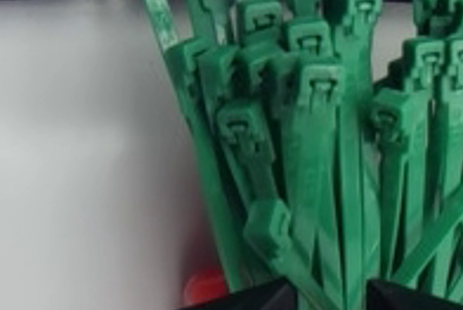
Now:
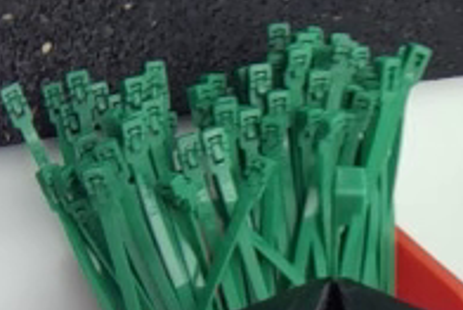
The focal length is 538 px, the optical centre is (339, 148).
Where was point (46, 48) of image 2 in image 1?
out of view
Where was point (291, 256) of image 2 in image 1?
out of view
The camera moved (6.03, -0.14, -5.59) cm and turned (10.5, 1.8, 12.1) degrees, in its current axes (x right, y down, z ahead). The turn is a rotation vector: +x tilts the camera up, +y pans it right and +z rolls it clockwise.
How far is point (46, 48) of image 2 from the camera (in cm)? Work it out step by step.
Same point in image 1: out of view, so can't triangulate
Estimated depth ~ 20.9 cm
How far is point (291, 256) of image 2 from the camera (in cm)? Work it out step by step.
Same point in image 1: out of view, so can't triangulate
Estimated depth ~ 19.8 cm
